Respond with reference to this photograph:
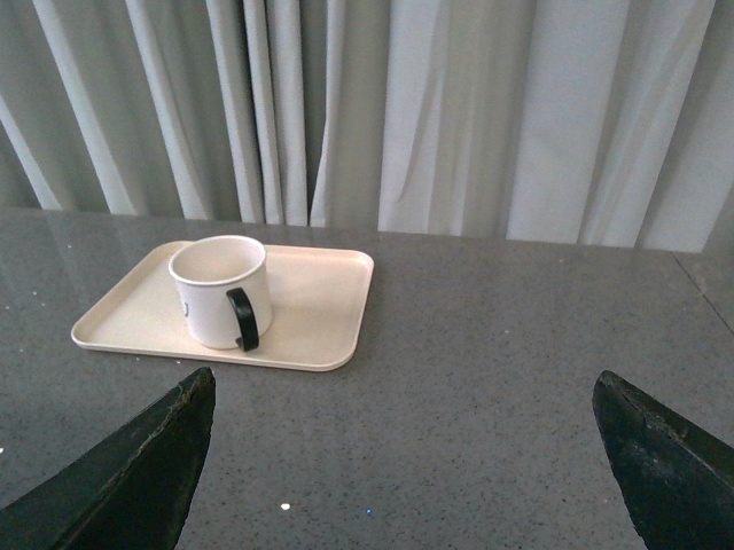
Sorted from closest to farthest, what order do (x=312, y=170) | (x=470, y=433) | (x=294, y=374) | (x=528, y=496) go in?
(x=528, y=496) → (x=470, y=433) → (x=294, y=374) → (x=312, y=170)

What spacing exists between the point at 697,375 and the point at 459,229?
34.9 cm

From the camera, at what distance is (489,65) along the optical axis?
0.556 meters

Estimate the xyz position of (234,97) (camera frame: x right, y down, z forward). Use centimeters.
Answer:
(-18.2, -25.0, 62.1)

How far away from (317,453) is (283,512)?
54 mm

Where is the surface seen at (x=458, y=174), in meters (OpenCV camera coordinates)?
(0.126, -0.148, 0.637)

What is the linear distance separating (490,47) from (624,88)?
0.163 meters

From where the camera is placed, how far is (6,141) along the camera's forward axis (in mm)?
755

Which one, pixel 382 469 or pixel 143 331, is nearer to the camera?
pixel 382 469

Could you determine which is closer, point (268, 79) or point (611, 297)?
point (611, 297)

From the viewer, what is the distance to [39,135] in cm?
72.8

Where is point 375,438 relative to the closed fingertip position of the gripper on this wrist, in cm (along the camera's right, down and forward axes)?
(-0.1, 10.9, 28.0)

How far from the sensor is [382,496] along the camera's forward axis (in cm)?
33.6

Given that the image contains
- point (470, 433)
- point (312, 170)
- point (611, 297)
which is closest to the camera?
point (470, 433)

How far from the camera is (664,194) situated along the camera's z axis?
60.5cm

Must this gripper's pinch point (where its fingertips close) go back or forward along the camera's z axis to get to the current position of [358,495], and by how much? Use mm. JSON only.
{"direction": "forward", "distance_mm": 236}

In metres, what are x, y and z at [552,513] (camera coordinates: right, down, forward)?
(0.132, 0.167, 0.323)

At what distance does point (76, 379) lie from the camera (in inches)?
17.43

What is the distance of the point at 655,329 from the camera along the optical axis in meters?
0.499

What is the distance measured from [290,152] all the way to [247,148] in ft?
0.220

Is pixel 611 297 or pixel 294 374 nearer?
pixel 294 374

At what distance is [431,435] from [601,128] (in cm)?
42.4

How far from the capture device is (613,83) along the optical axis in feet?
1.711

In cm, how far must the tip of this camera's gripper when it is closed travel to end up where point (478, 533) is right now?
26.9

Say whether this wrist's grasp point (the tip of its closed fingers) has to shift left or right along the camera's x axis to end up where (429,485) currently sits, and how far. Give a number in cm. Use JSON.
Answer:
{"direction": "right", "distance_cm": 3.9}

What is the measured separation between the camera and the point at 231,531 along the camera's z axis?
315 millimetres

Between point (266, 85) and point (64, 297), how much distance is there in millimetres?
374
